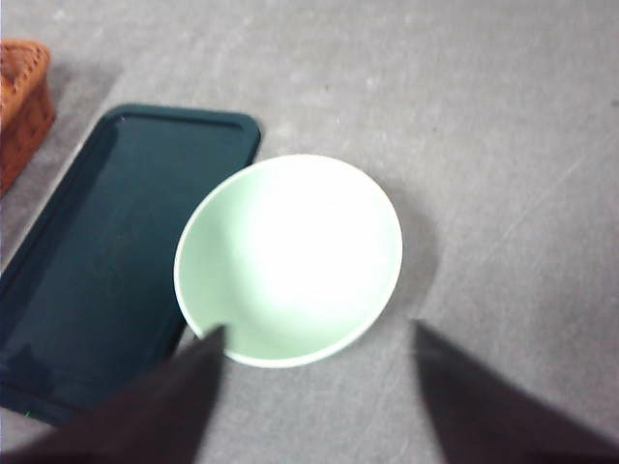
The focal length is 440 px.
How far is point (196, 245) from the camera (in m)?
0.285
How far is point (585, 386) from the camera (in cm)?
24.3
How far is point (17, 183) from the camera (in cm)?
39.9
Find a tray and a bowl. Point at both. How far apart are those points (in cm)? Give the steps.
Tray: pixel (93, 262), depth ≈ 33.8 cm
Bowl: pixel (288, 260), depth ≈ 31.6 cm
Gap in the image plane ≈ 15.2 cm
Depth gap = 33.8 - 31.6 = 2.2 cm
Total distance = √(gap in the image plane² + depth gap²) = √(15.2² + 2.2²) = 15.4 cm
